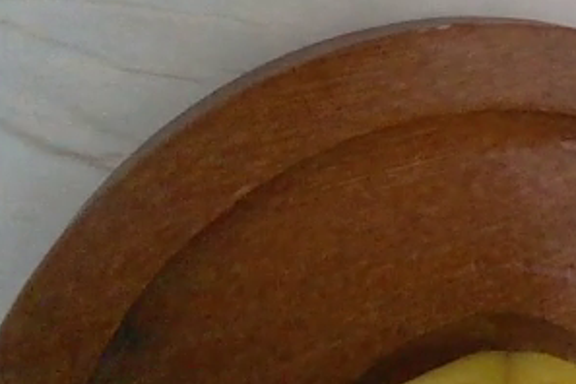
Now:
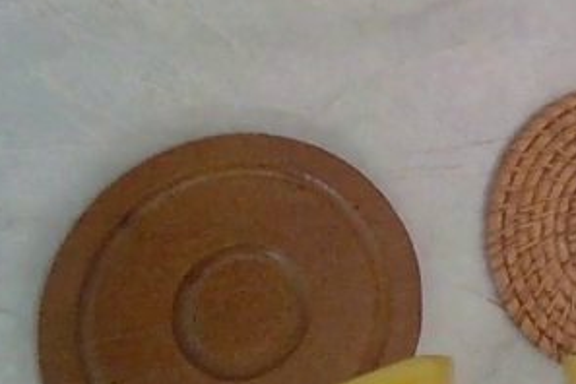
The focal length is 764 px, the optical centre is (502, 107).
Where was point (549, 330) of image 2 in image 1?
out of view
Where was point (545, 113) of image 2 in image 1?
out of view
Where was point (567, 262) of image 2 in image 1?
out of view
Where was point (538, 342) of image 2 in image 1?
out of view
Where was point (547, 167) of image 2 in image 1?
out of view
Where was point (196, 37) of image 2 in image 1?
out of view
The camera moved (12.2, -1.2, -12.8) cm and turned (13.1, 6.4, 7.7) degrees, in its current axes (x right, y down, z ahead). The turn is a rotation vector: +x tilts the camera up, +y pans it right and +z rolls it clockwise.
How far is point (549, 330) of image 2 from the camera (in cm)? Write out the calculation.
In image 1: out of view, so can't triangulate
Estimated depth ≈ 27.2 cm
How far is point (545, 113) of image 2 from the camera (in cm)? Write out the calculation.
In image 1: out of view, so can't triangulate
Estimated depth ≈ 28.1 cm
